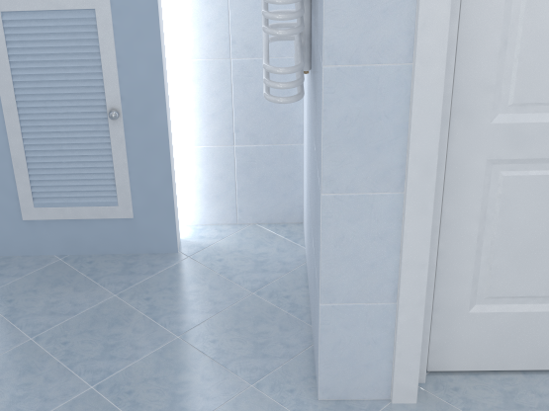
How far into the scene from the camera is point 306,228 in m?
3.10

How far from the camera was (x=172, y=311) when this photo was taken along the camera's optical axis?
2881mm

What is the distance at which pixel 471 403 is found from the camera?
2.48m

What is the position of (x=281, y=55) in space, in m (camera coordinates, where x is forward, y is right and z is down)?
(3.05, 0.02, -0.52)

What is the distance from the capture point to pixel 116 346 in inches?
107

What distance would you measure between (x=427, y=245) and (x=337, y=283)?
0.83 feet

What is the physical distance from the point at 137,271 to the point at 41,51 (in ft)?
2.73

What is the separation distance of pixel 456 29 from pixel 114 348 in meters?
1.42

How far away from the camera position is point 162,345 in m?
2.73

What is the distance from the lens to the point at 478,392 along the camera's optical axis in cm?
252

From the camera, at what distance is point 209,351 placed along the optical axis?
2.70m

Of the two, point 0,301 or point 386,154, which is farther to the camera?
point 0,301

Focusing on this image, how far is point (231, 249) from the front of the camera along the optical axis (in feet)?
10.5

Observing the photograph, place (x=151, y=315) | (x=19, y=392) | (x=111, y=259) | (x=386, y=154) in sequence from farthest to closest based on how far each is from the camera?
1. (x=111, y=259)
2. (x=151, y=315)
3. (x=19, y=392)
4. (x=386, y=154)

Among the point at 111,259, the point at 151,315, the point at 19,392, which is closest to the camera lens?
the point at 19,392

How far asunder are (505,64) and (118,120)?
4.38 ft

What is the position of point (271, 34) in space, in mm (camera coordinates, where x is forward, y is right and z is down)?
(2186, -8, -426)

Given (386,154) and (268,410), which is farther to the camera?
(268,410)

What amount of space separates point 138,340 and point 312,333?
0.55 metres

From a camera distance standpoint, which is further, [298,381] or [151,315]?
[151,315]

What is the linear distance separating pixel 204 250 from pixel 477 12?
4.88 ft

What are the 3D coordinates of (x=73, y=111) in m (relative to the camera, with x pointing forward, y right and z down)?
(2.91, -0.67, -0.32)

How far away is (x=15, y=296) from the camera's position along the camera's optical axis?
296 centimetres
